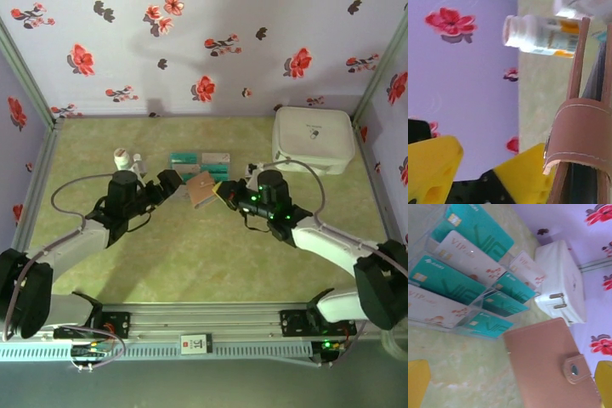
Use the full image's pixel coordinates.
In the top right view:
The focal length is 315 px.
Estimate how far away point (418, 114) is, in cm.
69.8
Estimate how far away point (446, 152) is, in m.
0.180
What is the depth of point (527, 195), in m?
0.253
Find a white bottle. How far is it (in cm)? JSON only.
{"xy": [536, 33], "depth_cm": 41.0}
